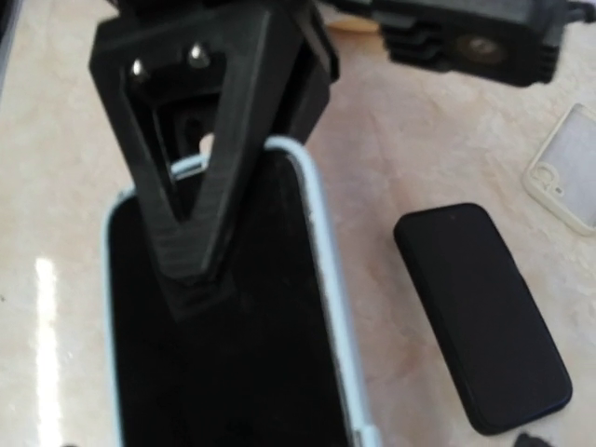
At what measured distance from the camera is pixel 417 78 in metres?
0.414

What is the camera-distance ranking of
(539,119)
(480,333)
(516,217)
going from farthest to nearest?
(539,119) > (516,217) > (480,333)

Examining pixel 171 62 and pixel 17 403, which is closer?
pixel 171 62

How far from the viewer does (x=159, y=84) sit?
143mm

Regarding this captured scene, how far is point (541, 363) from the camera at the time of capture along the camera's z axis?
26.8 cm

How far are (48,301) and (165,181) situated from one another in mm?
174

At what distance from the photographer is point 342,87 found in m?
0.393

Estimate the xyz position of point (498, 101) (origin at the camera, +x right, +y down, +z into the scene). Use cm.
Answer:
(19.1, -11.4, 41.5)

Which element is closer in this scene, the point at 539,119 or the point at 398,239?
the point at 398,239

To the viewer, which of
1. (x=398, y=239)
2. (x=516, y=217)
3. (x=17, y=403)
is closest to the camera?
(x=17, y=403)

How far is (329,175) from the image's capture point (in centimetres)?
33.9

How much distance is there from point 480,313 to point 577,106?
0.287 m

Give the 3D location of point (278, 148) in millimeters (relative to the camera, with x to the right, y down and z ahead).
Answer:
(-4, -21, 132)

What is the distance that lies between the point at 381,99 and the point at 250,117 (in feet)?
0.951

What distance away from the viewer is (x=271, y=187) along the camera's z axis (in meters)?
0.130

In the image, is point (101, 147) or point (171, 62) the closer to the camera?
point (171, 62)

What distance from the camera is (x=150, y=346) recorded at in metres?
0.133

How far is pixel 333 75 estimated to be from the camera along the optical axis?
189 millimetres

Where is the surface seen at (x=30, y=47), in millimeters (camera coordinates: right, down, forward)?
(-236, -159, 379)

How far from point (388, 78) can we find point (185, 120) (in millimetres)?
290

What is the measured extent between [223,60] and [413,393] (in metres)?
0.214

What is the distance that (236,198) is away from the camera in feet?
0.423

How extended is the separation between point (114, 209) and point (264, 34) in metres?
0.074
